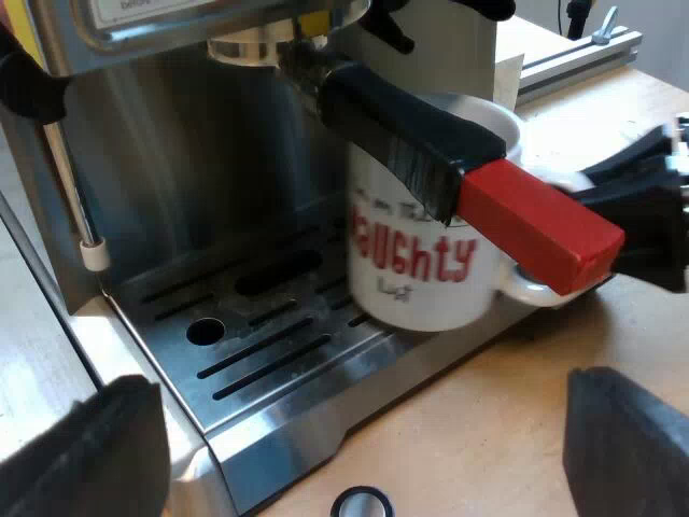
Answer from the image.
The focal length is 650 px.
Question: What is the depth value of the espresso machine at <183, 162>?
A: 138cm
B: 68cm
C: 17cm
D: 34cm
Answer: D: 34cm

Question: What's the distance from my viewpoint to the spot at pixel <637, 417>?
A: 14cm
B: 9cm
Answer: B: 9cm

Question: I'm trying to figure out if the spot at pixel <61, 105> or the spot at pixel <369, 322> is closer to the camera. Which?
A: the spot at pixel <369, 322>
B: the spot at pixel <61, 105>
Answer: B: the spot at pixel <61, 105>

